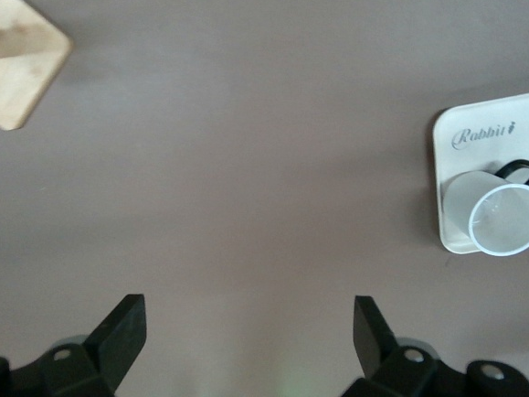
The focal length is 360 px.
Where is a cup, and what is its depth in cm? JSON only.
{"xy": [501, 213], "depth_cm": 50.7}
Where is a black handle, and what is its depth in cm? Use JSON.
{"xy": [511, 167], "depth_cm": 47.8}
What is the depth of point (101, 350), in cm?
11.5
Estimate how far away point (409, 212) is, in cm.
52.6
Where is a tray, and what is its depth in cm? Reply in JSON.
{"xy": [484, 135], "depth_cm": 49.2}
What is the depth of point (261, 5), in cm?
45.5
